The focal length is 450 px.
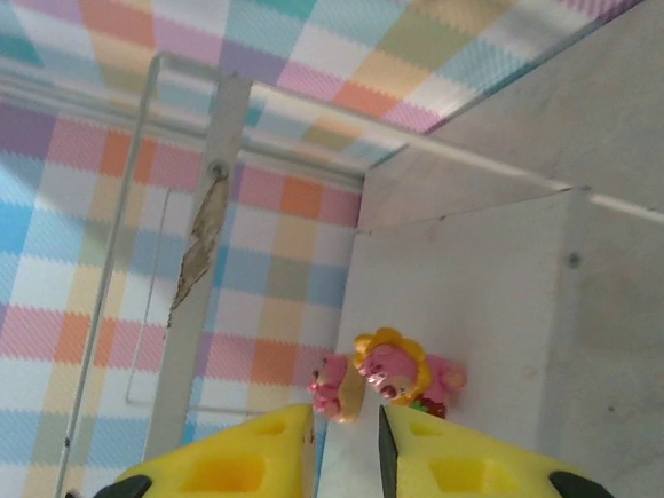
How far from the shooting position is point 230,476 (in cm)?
7.0

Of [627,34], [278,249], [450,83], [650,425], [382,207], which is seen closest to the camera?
[650,425]

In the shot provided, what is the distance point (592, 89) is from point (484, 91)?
184mm

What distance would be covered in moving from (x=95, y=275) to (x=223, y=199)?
0.771 metres

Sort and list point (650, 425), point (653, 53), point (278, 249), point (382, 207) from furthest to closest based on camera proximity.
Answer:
point (278, 249) → point (382, 207) → point (653, 53) → point (650, 425)

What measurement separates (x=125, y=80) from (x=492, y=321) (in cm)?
73.4

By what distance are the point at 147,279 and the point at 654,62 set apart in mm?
814

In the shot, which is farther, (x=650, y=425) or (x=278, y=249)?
(x=278, y=249)

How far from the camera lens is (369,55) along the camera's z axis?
0.574 meters

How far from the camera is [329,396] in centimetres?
39.4

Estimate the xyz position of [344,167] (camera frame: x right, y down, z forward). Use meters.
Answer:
(0.026, -0.176, 0.982)

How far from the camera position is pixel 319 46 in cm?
57.3

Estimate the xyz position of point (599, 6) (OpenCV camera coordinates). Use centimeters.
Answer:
(25.7, -23.3, 42.9)

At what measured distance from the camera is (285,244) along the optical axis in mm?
954

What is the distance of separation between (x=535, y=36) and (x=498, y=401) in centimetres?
41.7

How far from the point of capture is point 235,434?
0.244ft

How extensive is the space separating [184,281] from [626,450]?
0.350 metres

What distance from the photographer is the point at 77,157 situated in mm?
836

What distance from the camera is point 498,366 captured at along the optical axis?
0.244 metres

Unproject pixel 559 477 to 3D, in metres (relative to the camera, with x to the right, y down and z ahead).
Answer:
(0.031, 0.032, 0.060)

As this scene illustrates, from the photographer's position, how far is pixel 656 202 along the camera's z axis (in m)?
0.345

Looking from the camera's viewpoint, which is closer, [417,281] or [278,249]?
[417,281]

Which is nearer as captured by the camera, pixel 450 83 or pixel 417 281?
pixel 417 281
